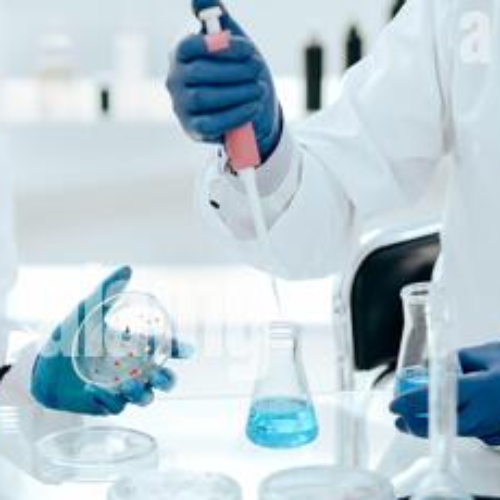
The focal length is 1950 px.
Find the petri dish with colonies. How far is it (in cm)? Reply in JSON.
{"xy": [122, 340], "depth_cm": 158.3}
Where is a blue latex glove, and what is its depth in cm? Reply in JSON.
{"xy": [498, 396], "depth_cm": 144.2}
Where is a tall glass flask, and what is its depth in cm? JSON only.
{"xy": [442, 490], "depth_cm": 129.2}
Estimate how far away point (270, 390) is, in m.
1.58
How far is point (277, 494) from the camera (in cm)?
139.7
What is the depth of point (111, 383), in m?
1.58
